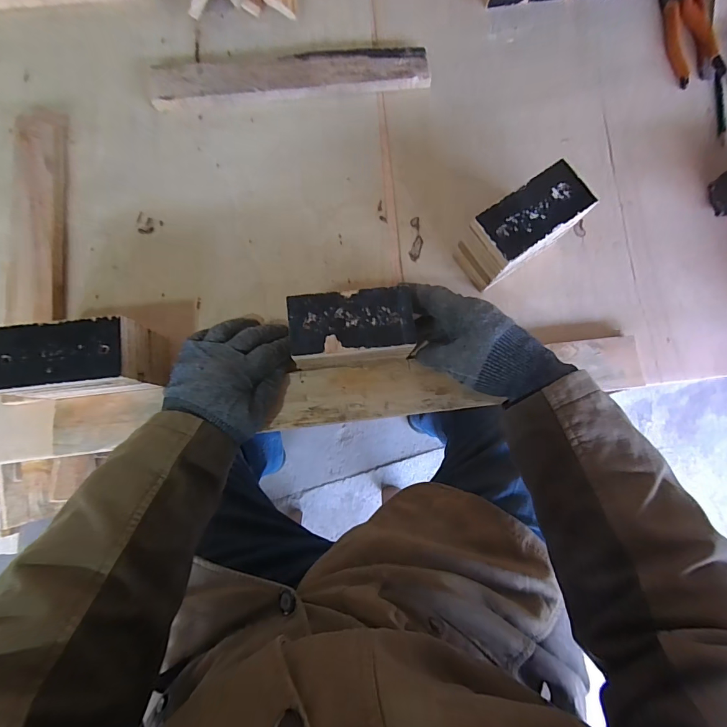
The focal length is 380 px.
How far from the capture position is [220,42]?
502 mm

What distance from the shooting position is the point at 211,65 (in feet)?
1.58

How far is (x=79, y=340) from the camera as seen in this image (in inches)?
13.52

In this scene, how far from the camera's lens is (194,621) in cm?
38.0

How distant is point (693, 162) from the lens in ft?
1.58

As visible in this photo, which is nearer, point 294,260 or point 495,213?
point 495,213

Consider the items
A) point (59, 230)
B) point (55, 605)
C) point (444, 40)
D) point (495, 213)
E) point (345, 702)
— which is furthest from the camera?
point (444, 40)

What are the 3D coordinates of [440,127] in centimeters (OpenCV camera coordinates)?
(10.0, -30.5, 48.7)

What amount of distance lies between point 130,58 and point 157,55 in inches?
1.35

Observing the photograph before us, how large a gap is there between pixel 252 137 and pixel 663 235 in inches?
21.02

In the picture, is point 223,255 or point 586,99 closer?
point 223,255

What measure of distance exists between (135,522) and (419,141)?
51.4 cm

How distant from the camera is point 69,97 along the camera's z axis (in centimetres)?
49.2

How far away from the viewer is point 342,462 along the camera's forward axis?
3.328 ft

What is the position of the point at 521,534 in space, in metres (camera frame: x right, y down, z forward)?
(0.186, 0.201, 0.443)

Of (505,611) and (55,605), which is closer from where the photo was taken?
(55,605)

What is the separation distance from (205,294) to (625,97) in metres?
0.60

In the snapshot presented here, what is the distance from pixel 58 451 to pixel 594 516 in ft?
1.66

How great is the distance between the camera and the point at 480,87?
493 millimetres

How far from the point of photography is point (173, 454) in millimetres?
320

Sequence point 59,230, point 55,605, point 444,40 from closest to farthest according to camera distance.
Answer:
point 55,605, point 59,230, point 444,40

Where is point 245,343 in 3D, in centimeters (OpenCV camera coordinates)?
(-12.0, -2.0, 38.1)

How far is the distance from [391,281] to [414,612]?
346 millimetres
